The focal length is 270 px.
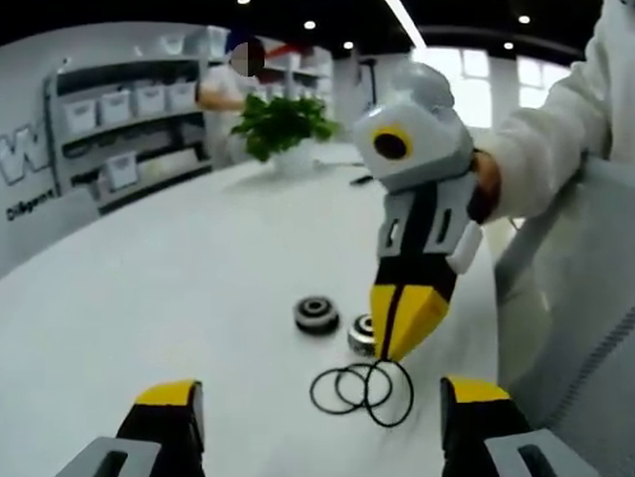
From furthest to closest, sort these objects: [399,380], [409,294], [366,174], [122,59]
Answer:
[122,59], [366,174], [399,380], [409,294]

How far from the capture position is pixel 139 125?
1.895m

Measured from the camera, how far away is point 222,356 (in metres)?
0.221

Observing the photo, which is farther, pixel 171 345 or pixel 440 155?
pixel 171 345

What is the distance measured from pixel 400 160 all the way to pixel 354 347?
15.3cm

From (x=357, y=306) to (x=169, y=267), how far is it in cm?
29.9

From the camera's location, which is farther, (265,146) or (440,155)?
(265,146)

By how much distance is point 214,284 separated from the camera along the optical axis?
13.07 inches

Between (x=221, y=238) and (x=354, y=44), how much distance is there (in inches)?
206.07

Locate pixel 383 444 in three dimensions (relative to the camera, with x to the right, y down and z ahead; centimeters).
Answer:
(4.4, 13.3, 13.7)

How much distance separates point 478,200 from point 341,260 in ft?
0.746

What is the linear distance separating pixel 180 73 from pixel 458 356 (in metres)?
3.024

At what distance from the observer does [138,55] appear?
145.2 centimetres

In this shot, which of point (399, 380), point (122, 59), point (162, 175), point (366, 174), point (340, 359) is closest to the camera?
point (399, 380)

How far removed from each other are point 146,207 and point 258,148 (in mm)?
432

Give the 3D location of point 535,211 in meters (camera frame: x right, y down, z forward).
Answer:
(0.230, -0.033, 0.219)

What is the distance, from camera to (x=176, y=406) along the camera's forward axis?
0.073 m

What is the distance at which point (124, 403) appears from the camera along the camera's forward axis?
161mm

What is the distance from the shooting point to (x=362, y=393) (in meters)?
0.178

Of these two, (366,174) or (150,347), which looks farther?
(366,174)

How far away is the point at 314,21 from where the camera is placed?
11.212 feet

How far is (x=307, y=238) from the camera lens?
435 mm

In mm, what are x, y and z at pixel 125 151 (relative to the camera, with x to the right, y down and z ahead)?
(-1829, -867, 2054)
